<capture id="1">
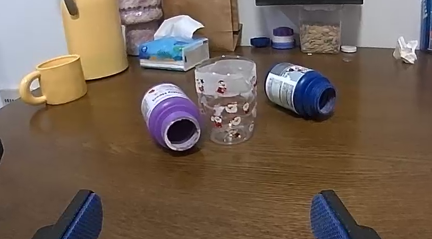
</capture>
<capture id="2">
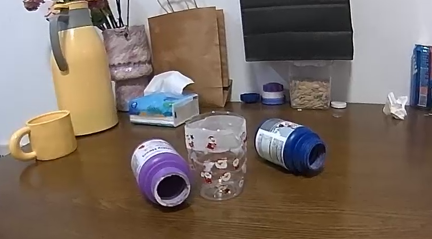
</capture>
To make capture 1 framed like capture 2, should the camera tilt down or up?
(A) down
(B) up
(B) up
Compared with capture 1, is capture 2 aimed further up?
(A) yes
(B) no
(A) yes
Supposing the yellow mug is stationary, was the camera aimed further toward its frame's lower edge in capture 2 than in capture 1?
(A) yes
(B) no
(B) no
